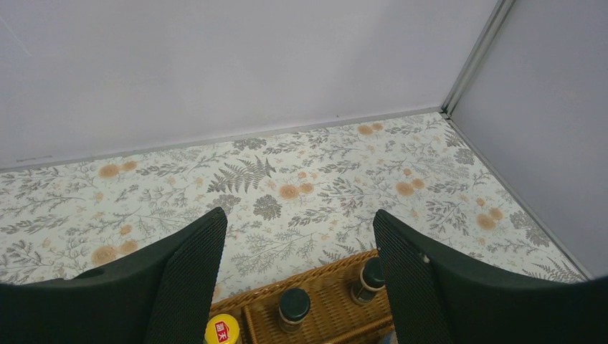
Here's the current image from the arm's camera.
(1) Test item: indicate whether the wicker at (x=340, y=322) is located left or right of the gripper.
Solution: right
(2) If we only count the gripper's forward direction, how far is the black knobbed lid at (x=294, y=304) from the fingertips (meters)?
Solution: 0.048 meters
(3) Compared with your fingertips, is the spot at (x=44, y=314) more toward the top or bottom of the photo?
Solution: bottom
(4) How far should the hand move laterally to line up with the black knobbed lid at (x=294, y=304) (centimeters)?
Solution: left by 1.3 centimeters
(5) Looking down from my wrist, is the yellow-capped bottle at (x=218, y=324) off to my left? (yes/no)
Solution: yes
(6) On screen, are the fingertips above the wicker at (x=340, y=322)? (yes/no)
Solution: yes
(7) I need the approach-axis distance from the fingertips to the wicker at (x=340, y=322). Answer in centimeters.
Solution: 5.5 centimeters
